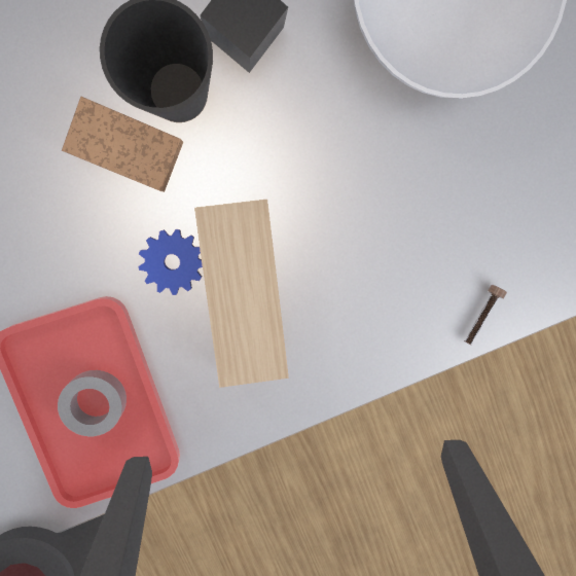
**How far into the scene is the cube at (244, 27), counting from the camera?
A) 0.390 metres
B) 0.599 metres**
A

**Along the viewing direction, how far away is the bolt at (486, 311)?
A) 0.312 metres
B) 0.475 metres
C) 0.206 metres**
B

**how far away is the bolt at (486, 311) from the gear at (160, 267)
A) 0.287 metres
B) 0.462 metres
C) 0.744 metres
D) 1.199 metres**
A

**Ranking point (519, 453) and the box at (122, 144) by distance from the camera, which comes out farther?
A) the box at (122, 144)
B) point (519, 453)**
B

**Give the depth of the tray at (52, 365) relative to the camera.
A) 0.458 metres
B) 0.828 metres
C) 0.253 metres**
A

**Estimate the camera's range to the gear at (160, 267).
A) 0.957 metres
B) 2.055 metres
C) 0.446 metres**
C

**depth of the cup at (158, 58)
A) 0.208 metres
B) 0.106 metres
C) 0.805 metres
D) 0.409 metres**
D

